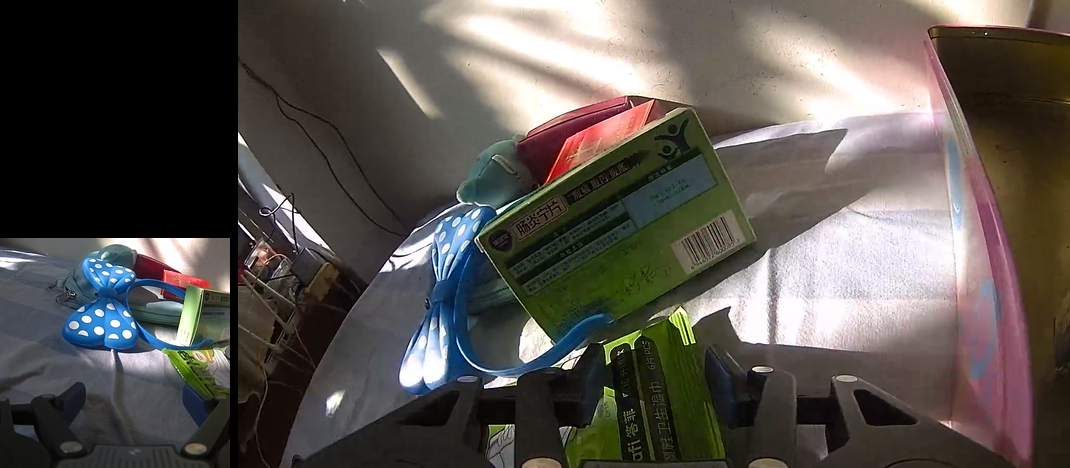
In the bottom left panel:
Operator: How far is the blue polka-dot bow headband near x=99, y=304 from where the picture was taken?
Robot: About 24 cm.
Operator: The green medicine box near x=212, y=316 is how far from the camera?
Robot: About 26 cm.
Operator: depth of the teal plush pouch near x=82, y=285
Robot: About 27 cm.
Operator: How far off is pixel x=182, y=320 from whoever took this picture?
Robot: About 26 cm.
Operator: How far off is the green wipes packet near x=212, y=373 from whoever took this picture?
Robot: About 19 cm.
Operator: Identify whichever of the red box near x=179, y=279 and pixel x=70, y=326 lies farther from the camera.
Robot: The red box near x=179, y=279.
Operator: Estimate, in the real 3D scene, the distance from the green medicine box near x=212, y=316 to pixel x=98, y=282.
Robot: About 16 cm.
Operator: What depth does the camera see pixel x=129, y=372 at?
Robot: About 20 cm.
